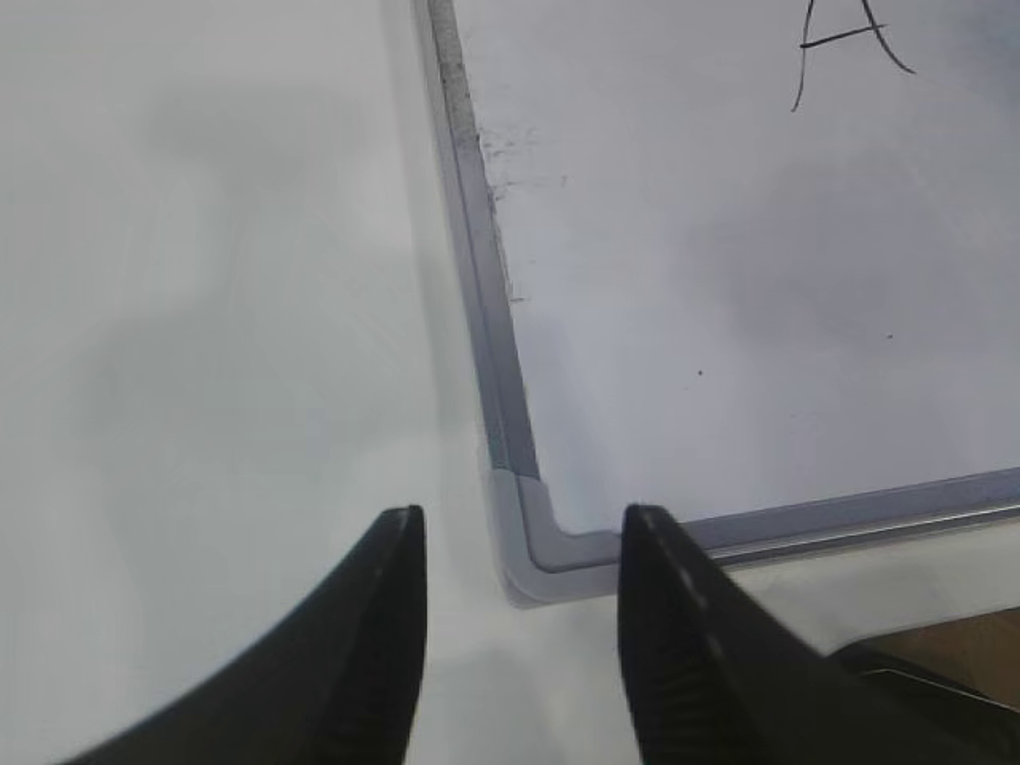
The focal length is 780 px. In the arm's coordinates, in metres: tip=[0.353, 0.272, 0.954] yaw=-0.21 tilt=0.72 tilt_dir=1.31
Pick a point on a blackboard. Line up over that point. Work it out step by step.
Blackboard: at (749, 287)
Going straight down, the gripper lands at: (498, 606)
Gap right in the picture ≈ 0.099 m
Gap up in the picture ≈ 0.122 m
Picture right, in the arm's axes = (cos(yaw), sin(yaw)) = (cos(-0.21), sin(-0.21)) = (0.978, -0.208)
Picture up, in the arm's axes = (-sin(yaw), cos(yaw)) = (0.208, 0.978)
Move = gap right × picture right + gap up × picture up = 0.099 × (0.978, -0.208) + 0.122 × (0.208, 0.978) = (0.122, 0.099) m
Goal = tip + move = (0.353, 0.272) + (0.122, 0.099) = (0.475, 0.371) m
Length of the move = √(0.122² + 0.099²) = 0.157 m
Lined up before the move (within 0.02 m)? 0.157 ≥ 0.02, so no
